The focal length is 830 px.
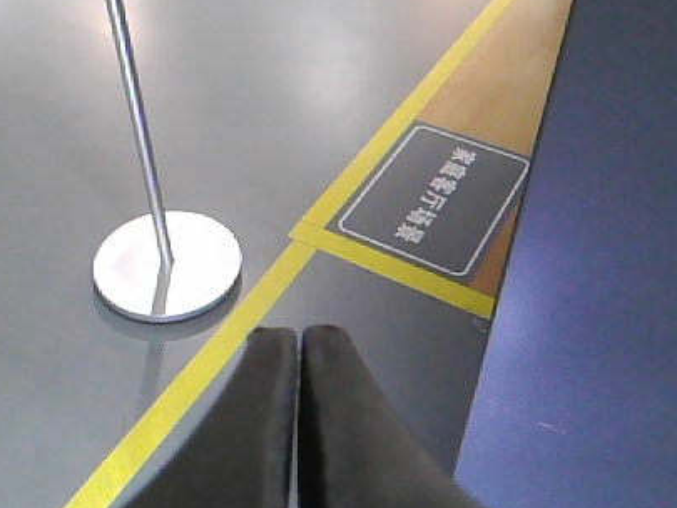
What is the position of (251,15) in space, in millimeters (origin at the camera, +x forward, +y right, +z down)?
(2324, -250, -689)

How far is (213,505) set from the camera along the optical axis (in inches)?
2.93

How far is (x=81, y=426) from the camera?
1.342 m

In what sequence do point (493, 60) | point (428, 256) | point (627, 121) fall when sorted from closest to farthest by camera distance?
point (627, 121)
point (428, 256)
point (493, 60)

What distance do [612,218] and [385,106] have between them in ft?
4.924

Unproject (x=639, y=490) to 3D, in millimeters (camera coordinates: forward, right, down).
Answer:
(685, 236, 185)

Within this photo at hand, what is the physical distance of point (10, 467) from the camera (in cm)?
128.9

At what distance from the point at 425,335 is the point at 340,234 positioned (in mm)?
300

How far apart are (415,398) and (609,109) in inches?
37.56

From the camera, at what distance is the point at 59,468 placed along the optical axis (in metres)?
1.290

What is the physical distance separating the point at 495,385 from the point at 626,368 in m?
0.127

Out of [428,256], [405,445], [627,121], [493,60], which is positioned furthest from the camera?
[493,60]

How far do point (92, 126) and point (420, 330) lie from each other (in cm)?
95.0

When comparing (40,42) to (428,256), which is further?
(40,42)

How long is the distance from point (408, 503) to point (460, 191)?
1.726 meters

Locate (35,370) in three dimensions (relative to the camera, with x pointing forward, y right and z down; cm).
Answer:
(141.6, -51.7, 19.8)

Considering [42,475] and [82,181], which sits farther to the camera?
[82,181]

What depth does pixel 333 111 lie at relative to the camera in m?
1.992

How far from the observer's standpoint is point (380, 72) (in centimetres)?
211.5

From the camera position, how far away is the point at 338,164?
183.9 centimetres

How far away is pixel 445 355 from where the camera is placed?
1.458 meters

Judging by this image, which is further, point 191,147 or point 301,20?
point 301,20

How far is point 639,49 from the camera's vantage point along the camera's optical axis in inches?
18.22
